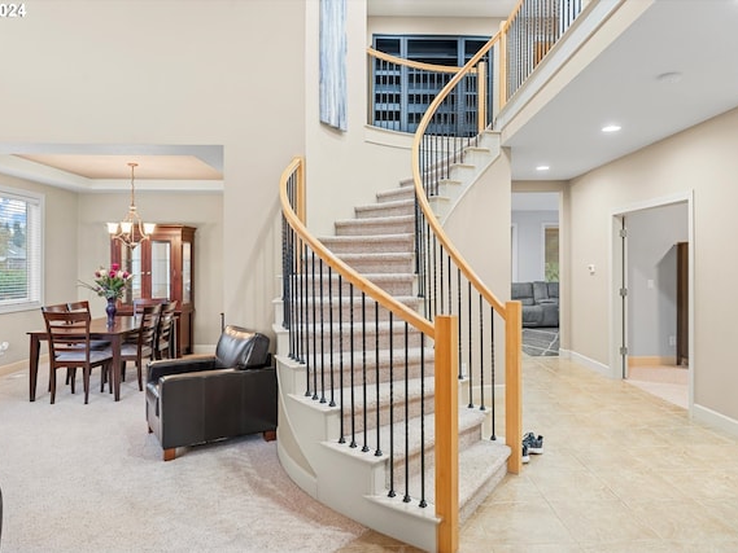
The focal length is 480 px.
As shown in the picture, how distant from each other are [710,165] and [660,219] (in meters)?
2.24

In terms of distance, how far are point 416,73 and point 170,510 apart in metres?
6.69

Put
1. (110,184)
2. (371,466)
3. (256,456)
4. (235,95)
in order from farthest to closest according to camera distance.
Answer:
(110,184) > (235,95) > (256,456) > (371,466)

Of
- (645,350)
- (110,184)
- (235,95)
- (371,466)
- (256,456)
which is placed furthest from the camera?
(110,184)

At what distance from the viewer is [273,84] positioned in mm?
4193

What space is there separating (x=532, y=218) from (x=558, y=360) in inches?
225

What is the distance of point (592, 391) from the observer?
4.91 meters

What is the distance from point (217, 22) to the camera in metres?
4.15

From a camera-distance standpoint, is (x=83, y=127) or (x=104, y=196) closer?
(x=83, y=127)

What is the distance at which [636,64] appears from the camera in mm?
2886

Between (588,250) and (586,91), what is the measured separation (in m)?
3.20

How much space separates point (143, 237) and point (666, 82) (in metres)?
6.32

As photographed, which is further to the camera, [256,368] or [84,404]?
[84,404]

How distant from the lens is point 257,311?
4.17 metres

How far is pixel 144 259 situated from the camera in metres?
7.14

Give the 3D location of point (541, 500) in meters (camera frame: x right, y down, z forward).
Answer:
(0.94, 1.23, 2.60)

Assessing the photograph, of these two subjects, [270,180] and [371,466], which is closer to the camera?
[371,466]

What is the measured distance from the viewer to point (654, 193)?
4.71 metres

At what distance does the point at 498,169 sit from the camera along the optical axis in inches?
191

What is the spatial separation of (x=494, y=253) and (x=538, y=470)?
237 centimetres

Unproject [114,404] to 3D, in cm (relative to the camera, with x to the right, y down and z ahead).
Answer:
(-240, 121, 463)

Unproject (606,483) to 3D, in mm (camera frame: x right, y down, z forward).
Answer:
(1401, 1225, 2803)

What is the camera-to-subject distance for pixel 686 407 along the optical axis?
4.35 metres
